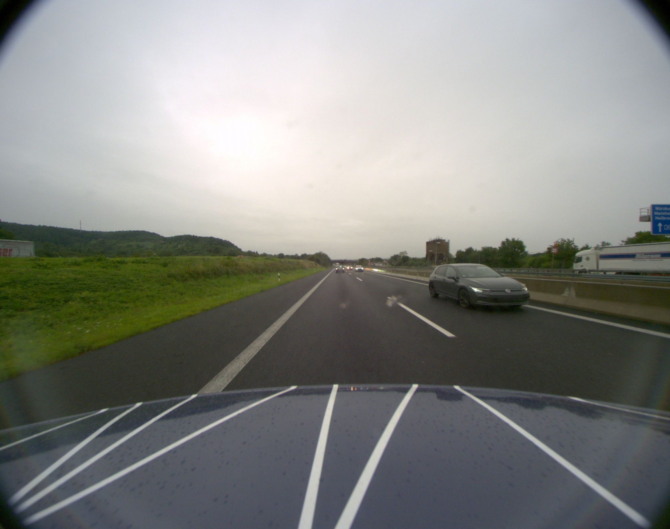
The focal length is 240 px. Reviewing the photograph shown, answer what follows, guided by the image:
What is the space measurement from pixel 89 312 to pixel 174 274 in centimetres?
672

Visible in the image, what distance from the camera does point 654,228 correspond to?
26977 mm

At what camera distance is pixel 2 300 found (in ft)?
22.9

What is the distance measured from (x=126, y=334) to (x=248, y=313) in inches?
132

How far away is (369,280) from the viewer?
74.3 feet

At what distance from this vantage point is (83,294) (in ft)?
29.8

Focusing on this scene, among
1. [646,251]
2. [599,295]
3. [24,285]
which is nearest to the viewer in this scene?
[599,295]

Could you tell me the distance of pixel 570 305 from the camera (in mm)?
7257

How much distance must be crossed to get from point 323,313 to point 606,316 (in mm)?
7851

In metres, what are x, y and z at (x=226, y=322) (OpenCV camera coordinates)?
(-3.41, 1.72, 7.30)

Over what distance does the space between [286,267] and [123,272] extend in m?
30.9

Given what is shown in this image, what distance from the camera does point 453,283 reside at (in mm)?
8746

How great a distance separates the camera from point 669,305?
516cm

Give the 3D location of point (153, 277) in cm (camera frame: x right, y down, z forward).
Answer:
(-1035, 59, 1332)

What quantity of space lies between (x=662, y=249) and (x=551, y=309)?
29108 millimetres

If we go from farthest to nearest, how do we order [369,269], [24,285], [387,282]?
[369,269] > [387,282] > [24,285]

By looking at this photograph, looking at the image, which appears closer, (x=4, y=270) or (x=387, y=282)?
(x=4, y=270)

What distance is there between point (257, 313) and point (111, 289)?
7154 millimetres

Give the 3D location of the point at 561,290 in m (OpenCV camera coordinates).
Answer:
(7.34, 0.78, 7.68)

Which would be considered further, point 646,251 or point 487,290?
point 646,251

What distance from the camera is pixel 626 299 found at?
5.92 metres

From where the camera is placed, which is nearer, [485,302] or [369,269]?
[485,302]

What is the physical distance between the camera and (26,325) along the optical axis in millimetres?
6457
